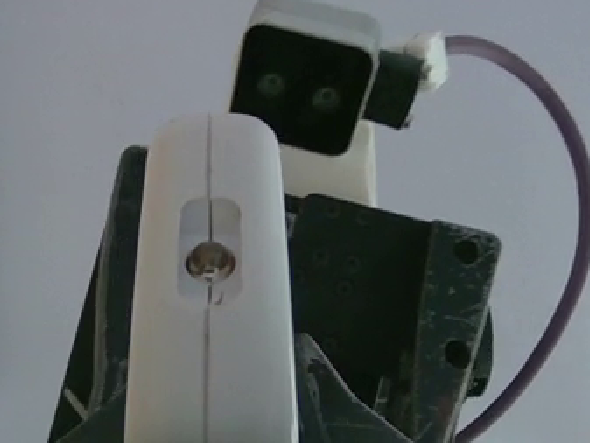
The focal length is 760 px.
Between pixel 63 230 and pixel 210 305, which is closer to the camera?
pixel 210 305

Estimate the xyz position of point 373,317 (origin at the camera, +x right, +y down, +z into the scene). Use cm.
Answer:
(2.3, 2.9, 22.9)

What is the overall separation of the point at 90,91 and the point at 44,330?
10.91 inches

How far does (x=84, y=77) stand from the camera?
2.648ft

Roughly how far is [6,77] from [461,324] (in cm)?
70.3

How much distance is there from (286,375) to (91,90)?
2.554 feet

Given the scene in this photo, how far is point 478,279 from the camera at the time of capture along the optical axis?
22.5cm

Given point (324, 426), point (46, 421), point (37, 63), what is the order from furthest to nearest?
1. point (46, 421)
2. point (37, 63)
3. point (324, 426)

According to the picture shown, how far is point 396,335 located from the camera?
8.94 inches

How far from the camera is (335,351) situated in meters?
0.226

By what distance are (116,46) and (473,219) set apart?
0.449 meters

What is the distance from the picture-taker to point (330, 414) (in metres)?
0.107

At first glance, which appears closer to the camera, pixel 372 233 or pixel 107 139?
pixel 372 233

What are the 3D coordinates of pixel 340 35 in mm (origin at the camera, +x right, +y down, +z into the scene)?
(13, -57, 236)

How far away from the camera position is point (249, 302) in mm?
84

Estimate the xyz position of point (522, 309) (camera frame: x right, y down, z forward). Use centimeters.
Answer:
(27.1, 10.6, 92.8)

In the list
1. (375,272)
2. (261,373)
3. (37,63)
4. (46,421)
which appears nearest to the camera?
(261,373)

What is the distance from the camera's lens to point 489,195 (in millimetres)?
896

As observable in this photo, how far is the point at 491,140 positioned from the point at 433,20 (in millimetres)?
151

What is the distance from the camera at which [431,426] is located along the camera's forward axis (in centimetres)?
19.5

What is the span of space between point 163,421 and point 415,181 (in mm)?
819

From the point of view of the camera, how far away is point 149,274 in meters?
0.086

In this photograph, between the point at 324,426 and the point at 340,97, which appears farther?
the point at 340,97
